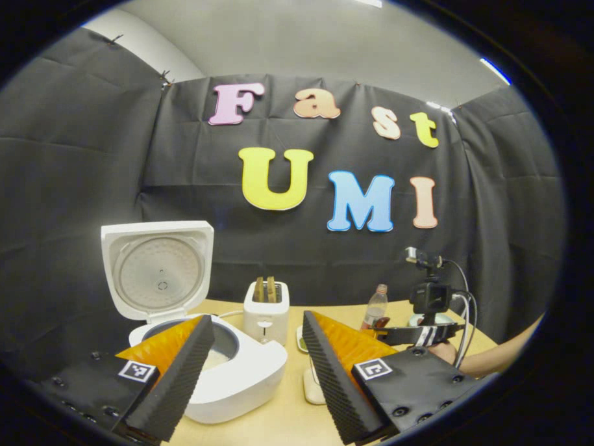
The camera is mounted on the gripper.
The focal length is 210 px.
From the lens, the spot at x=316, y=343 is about 10.5 centimeters away.
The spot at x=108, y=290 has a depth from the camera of 58.3 centimeters.
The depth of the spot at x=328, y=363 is 7.9 centimeters.
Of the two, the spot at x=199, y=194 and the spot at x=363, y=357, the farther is the spot at x=199, y=194.
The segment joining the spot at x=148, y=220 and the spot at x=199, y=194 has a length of 32.6 centimeters.
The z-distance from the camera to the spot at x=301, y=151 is 95.3 centimeters.
